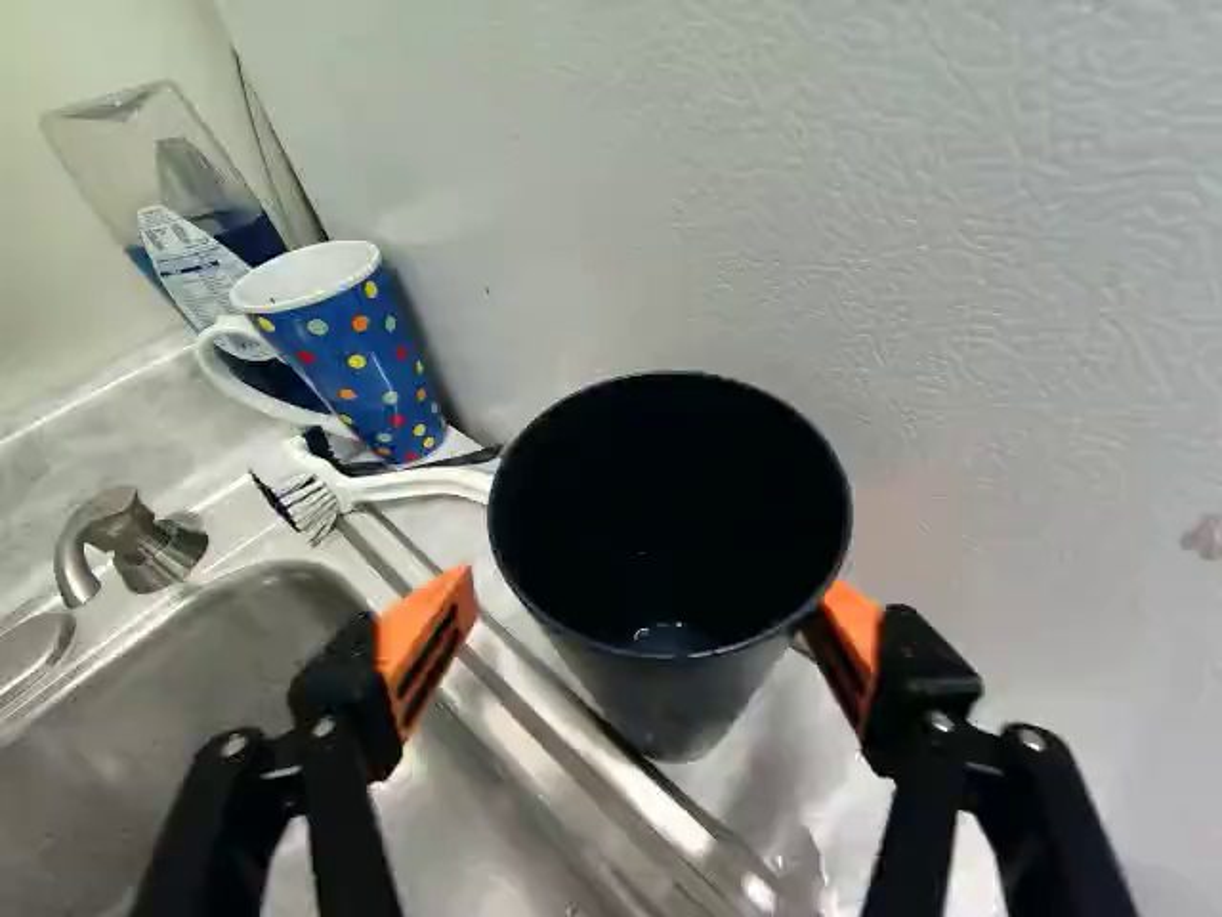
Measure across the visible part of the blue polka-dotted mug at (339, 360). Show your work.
Actual size ~ 12.4 cm
Edges: (240, 399), (409, 333)
Size in the image = sqrt((409 - 240)**2 + (399 - 333)**2) = 181 px
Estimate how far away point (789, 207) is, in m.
0.117
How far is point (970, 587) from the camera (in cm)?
15.1
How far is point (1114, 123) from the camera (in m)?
0.073
